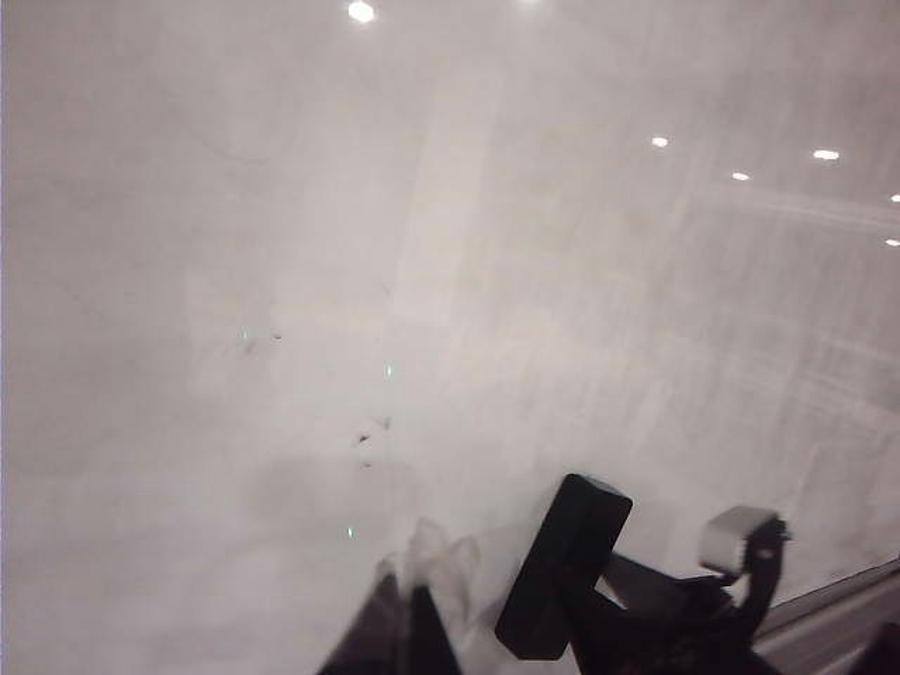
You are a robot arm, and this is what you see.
Lateral shift needed to align the end effector with the whiteboard at pixel 281,281? Tell me briefly.
Answer: Maybe 70 mm to the left.
find the forward offset of the whiteboard at pixel 281,281 from the fingertips along the gripper's axis
Tell me briefly.
Answer: Still 186 mm.
